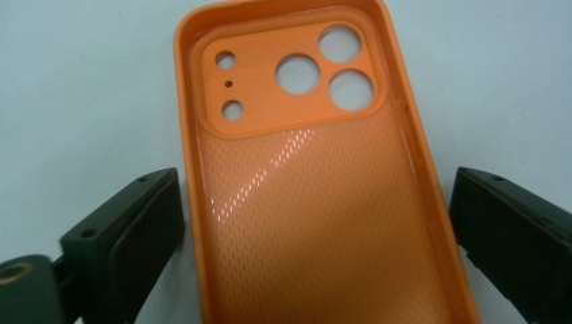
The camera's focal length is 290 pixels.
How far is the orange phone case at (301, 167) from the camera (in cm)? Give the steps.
Real size ≈ 7.5 cm
Edge pixels: (188, 180), (429, 153)
Size in pixels = √((429 − 188)² + (180 − 153)²) = 243 px
Depth = focal length × real size ÷ size in pixels = 290 × 7.5 ÷ 243 = 9.0 cm
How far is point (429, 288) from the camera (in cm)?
9.1
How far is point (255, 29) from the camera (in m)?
0.11
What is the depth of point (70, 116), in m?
0.11
